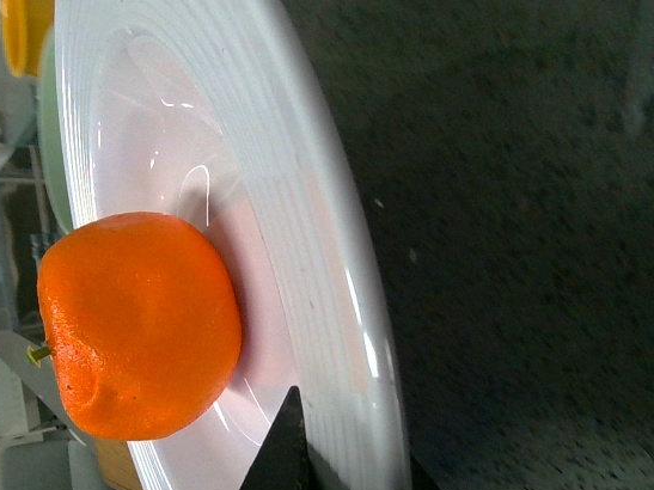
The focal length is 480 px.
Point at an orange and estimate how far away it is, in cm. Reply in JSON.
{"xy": [136, 322], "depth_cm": 12.8}
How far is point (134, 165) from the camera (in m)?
0.188
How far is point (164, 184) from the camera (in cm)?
18.3
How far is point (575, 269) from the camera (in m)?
0.127
